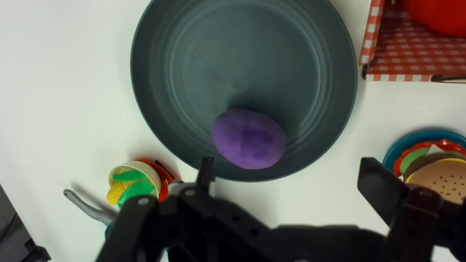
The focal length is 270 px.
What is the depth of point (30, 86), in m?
0.404
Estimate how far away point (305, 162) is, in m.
0.316
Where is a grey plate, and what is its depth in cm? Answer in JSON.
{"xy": [240, 54], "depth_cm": 31.0}
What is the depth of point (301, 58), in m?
0.293
